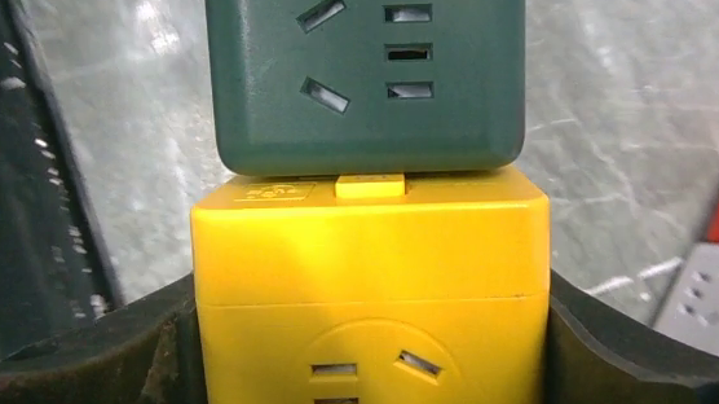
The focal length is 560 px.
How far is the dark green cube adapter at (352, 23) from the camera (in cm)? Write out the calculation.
Real size ≈ 5.4 cm
Endpoints: (207, 23), (524, 23)
Size in the image = 524 − 207 = 317 px
Depth = focal length × real size / size in the image = 560 × 5.4 / 317 = 9.5 cm
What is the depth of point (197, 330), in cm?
9.3
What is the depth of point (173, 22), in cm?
21.6
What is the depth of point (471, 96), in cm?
9.4
